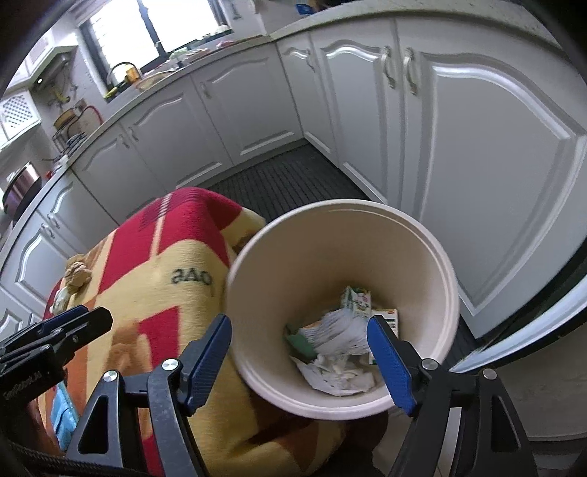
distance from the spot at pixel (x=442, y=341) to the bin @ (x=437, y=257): 0.098 m
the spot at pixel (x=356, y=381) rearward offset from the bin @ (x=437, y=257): 0.103 m
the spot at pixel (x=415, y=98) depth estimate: 0.334 m
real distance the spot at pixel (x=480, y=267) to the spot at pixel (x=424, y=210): 0.219 m
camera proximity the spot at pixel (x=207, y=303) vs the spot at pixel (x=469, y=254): the spot at pixel (x=207, y=303)
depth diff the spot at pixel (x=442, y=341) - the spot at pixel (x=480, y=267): -0.211 m
